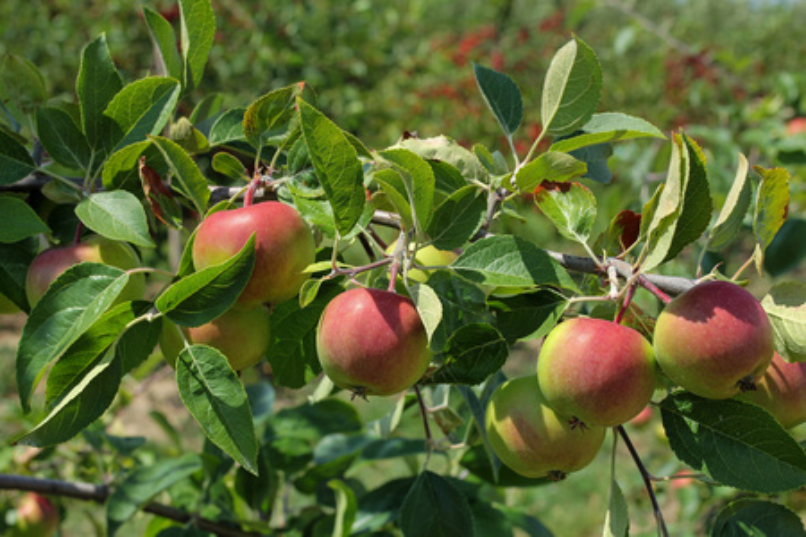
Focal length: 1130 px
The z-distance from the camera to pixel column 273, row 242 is 24.5 inches.
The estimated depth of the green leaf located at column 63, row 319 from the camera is 24.4 inches.
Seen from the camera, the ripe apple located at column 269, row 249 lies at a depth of 24.5 inches.
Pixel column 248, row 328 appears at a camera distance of 26.2 inches.
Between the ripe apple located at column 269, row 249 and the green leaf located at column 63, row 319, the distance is 4.7 inches.
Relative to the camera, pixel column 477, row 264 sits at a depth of 24.9 inches.
